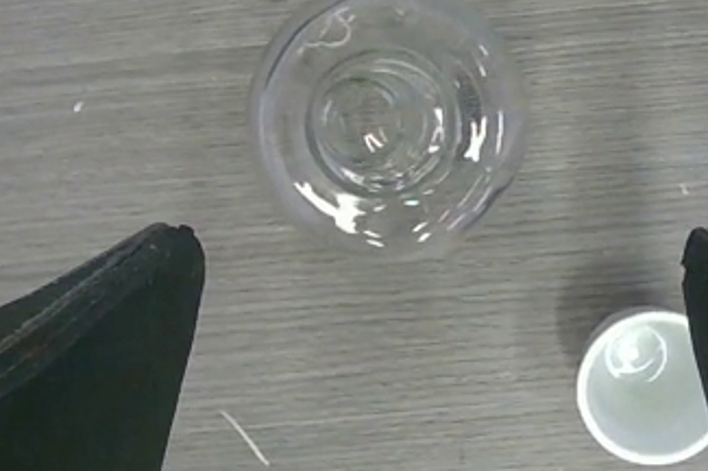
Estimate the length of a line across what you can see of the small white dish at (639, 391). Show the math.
True size ≈ 4.6 cm
Edge pixels: (620, 312), (656, 464)
Apparent size = √((656 − 620)² + (464 − 312)²) = 156 px
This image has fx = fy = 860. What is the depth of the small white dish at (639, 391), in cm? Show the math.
Depth = focal length × true size / apparent size = 860 × 4.6 / 156 = 25.4 cm
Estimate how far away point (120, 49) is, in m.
0.285
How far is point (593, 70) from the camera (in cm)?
28.0
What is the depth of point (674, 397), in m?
0.257
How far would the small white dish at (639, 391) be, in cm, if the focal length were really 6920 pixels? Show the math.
Depth = focal length × true size / apparent size = 6920 × 4.6 / 156 = 204.1 cm
